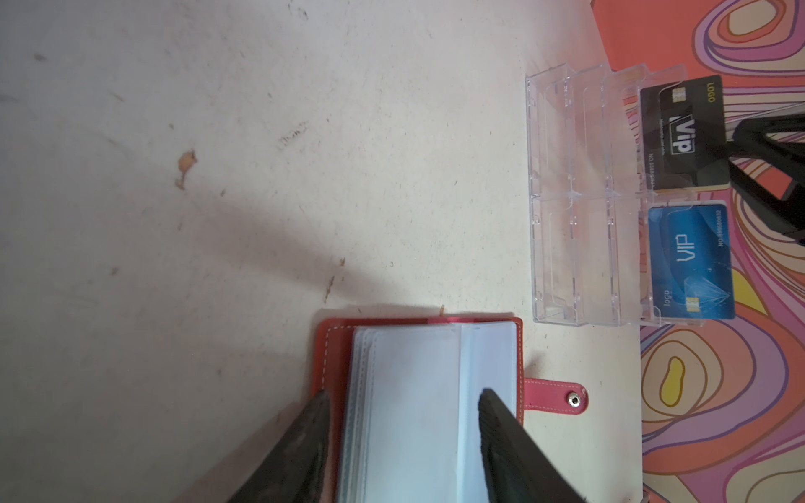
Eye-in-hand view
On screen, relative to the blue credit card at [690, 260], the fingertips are lower.
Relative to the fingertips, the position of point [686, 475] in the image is lower.
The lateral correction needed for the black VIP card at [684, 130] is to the right.
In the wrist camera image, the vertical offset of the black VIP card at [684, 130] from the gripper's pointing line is 0.06 meters up.
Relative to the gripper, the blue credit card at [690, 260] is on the right.
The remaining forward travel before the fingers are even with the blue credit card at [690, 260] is 0.14 meters.
